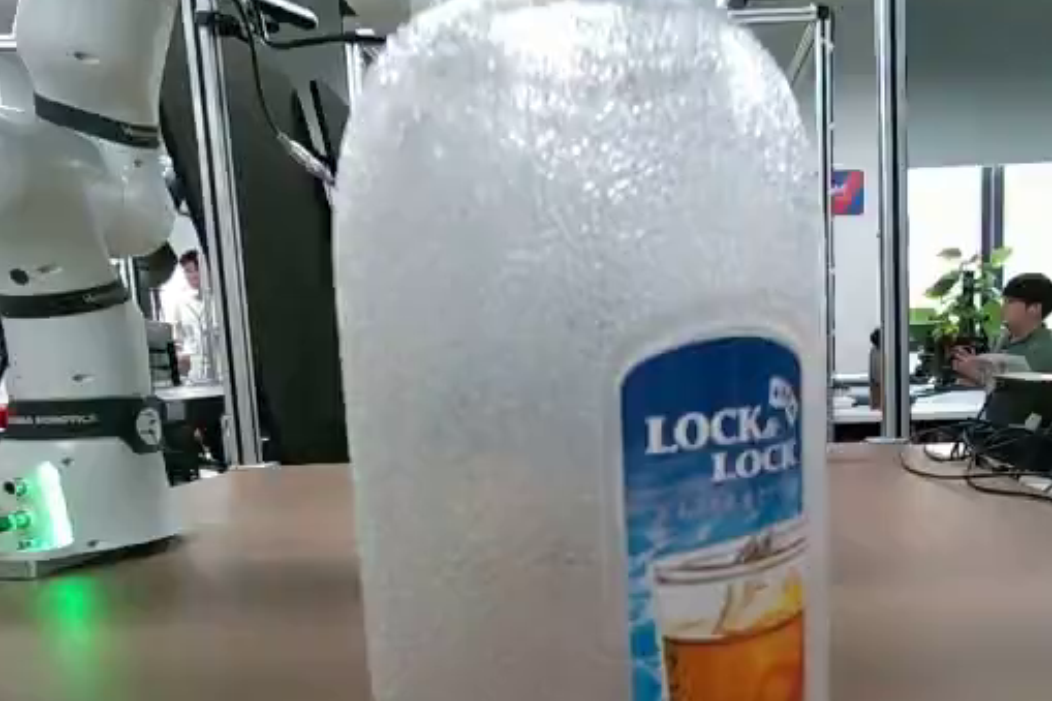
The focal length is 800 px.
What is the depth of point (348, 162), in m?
0.126
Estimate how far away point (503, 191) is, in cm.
11.2
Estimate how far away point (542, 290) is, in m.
0.113
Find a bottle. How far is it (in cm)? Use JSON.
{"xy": [583, 234], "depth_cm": 11.3}
